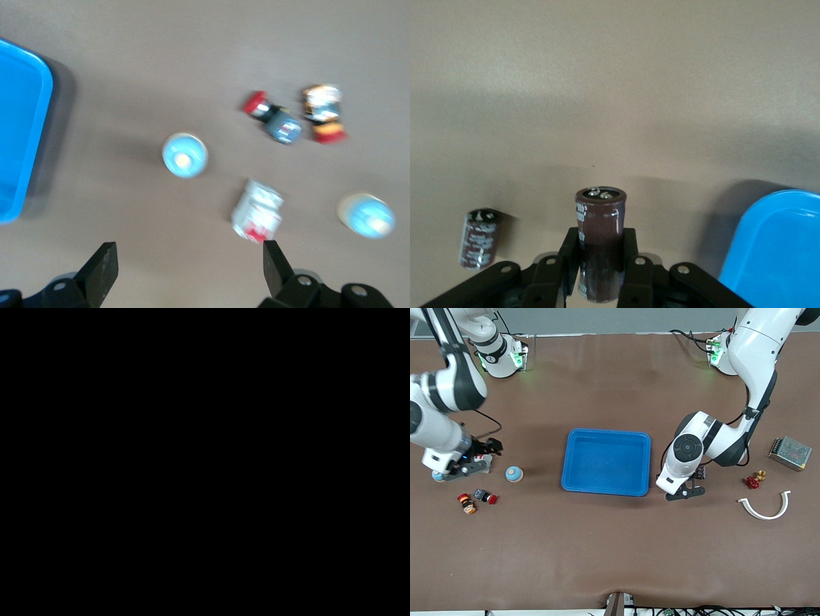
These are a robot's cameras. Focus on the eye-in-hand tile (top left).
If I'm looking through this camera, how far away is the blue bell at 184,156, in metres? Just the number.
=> 0.332
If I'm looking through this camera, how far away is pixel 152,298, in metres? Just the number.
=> 0.447
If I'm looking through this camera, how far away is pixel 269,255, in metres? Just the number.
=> 0.131
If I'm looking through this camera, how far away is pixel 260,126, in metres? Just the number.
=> 0.364
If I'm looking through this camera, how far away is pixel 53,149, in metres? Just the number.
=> 0.379
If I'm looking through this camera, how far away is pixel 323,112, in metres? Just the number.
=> 0.332
